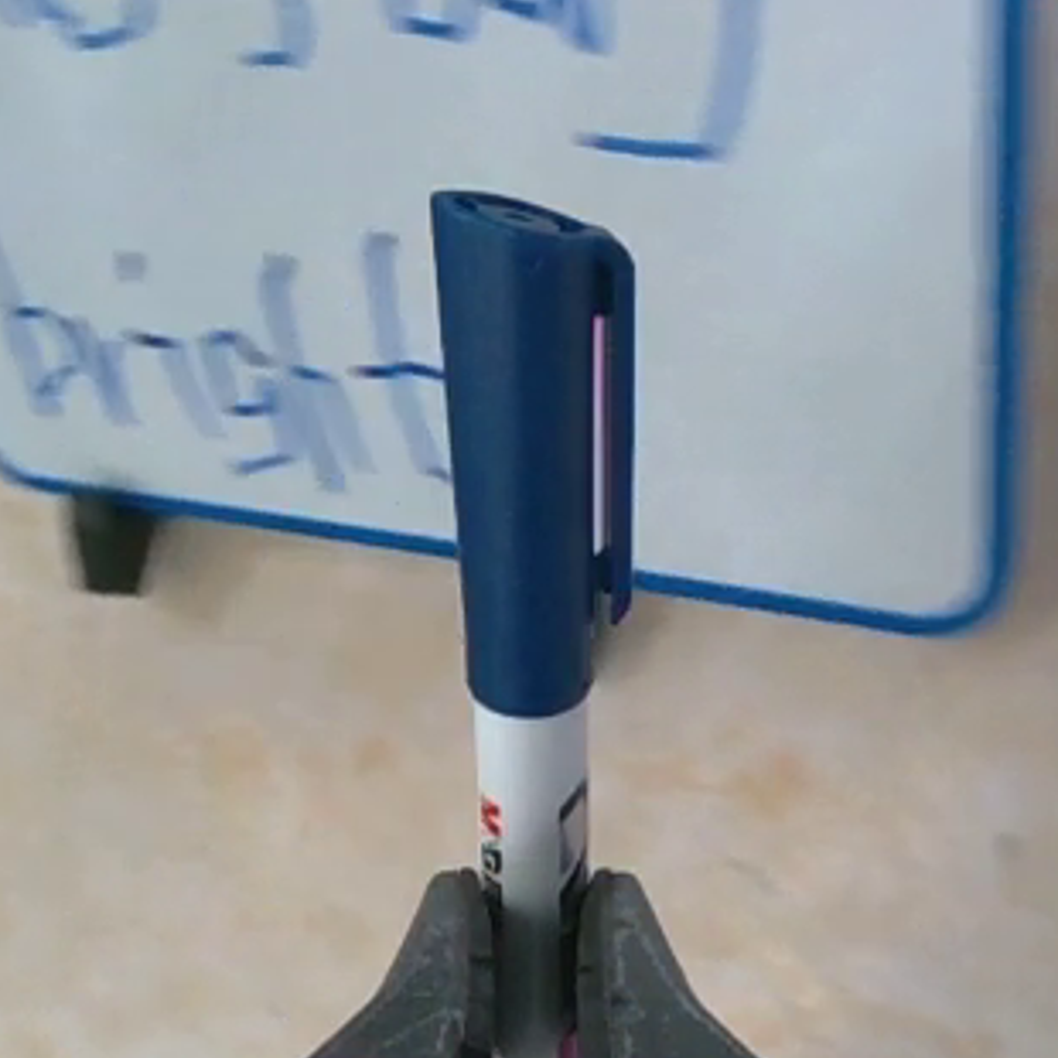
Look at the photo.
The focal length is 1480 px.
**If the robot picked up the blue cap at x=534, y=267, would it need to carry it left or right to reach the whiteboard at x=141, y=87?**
Left

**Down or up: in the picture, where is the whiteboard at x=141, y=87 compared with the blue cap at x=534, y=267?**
Up

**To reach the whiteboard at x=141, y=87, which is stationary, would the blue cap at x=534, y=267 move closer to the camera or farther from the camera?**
Farther

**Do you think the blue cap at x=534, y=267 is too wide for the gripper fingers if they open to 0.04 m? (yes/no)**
No

